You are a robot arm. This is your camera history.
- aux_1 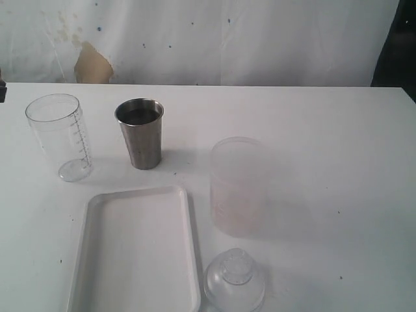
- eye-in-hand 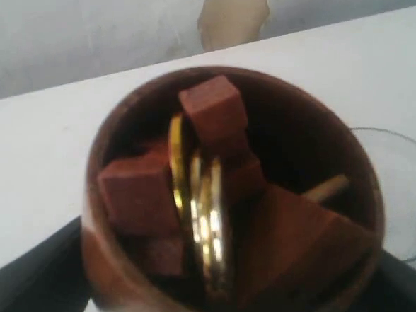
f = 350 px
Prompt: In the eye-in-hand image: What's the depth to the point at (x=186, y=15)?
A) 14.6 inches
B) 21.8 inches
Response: B

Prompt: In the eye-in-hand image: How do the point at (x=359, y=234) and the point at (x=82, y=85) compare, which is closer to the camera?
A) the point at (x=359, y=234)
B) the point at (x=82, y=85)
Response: A

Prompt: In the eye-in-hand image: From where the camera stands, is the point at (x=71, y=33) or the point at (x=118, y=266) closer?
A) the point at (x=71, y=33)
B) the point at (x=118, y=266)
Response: B

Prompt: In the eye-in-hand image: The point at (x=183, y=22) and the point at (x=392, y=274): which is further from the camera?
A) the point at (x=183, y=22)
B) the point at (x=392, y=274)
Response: A

